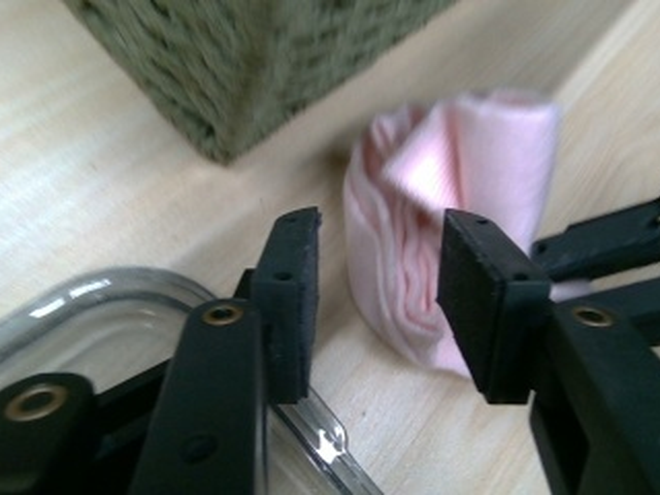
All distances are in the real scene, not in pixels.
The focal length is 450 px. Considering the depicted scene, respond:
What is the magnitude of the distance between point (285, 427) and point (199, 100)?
90 mm

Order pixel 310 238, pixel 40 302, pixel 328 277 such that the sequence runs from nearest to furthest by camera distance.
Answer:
pixel 310 238 → pixel 40 302 → pixel 328 277

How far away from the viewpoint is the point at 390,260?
11.2 cm

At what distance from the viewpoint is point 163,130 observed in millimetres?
137

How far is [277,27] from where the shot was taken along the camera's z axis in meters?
0.087

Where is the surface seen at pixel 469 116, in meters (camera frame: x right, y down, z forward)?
(0.027, -0.025, 0.084)

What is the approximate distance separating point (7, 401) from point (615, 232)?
126 millimetres

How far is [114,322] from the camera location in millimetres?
116

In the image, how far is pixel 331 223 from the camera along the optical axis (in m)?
0.145

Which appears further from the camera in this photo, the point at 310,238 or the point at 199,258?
the point at 199,258

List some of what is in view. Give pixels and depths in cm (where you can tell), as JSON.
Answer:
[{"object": "clear plastic tray", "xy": [69, 318]}, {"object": "green woven basket", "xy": [225, 62], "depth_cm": 9.9}]

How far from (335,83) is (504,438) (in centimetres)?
13.0

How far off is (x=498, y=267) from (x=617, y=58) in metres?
0.230

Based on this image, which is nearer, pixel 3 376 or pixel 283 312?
pixel 283 312

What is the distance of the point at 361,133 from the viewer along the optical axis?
160 mm

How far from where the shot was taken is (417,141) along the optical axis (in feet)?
0.299

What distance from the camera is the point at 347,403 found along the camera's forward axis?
12.9cm

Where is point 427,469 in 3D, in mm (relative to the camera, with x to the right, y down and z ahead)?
(29, 65, 130)
